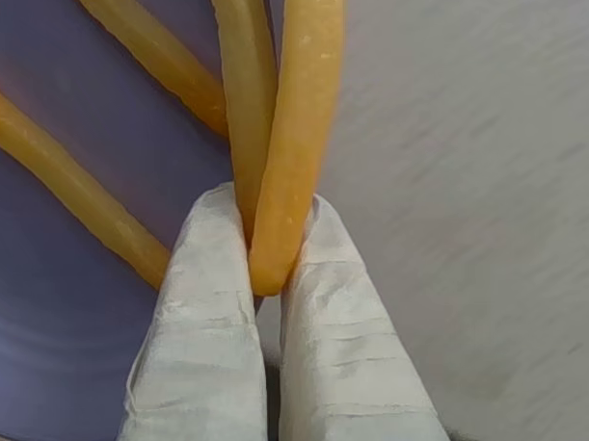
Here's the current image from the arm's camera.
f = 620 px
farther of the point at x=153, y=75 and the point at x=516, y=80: the point at x=516, y=80
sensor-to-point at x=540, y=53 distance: 0.232 metres
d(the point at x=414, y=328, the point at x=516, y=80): 0.103 metres
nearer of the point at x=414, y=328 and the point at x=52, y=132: the point at x=52, y=132
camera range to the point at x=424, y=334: 0.266 metres
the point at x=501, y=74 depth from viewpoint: 0.235 metres
